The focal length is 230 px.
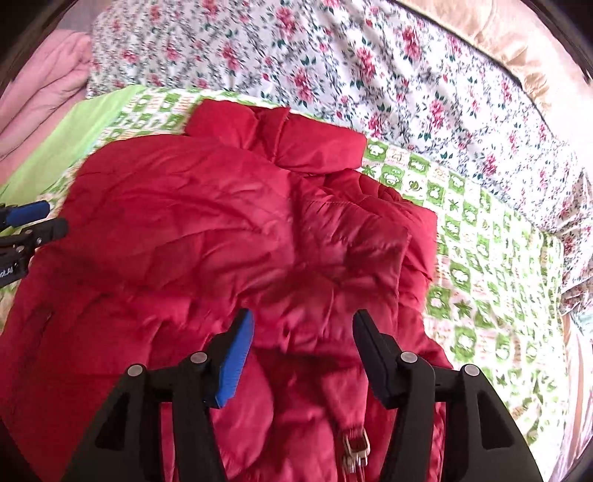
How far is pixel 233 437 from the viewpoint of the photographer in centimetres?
11.2

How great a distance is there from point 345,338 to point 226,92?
0.43m

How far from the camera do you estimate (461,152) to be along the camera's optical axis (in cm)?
31.5

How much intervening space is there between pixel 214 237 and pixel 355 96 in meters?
0.33

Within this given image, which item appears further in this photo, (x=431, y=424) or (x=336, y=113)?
(x=336, y=113)

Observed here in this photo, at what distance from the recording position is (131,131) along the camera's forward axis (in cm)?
30.0

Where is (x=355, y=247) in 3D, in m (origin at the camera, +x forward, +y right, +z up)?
(0.176, 0.043, 0.005)

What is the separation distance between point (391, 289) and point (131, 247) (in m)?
0.20

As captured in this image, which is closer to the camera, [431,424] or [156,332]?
[431,424]

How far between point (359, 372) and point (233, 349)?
10.1 centimetres

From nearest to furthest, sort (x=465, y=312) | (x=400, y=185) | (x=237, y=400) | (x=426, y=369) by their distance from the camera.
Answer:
(x=426, y=369)
(x=237, y=400)
(x=465, y=312)
(x=400, y=185)

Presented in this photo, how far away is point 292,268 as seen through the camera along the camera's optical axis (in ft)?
0.54

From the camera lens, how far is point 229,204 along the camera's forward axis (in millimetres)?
163

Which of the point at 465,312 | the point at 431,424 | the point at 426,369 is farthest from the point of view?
the point at 465,312

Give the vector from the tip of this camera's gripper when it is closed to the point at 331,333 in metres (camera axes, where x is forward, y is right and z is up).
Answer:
(0.018, 0.020, -0.018)

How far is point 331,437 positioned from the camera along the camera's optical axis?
0.397 ft

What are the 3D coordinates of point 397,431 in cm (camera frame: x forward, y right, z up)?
(4.4, 2.6, -4.8)

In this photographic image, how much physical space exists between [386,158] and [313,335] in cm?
31.2

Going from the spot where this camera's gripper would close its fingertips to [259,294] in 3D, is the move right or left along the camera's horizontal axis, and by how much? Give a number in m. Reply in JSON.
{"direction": "left", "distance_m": 0.028}

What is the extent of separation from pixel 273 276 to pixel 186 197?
3.57 inches

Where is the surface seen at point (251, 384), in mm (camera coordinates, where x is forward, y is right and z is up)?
(139, -34, -92)

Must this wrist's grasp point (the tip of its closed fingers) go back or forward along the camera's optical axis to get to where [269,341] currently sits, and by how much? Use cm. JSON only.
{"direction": "forward", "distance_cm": 2.5}

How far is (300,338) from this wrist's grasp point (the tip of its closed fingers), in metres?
0.03

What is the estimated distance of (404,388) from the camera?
0.198ft

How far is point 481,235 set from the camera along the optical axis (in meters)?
0.31

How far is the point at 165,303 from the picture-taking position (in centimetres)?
14.2

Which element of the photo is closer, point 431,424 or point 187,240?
point 431,424
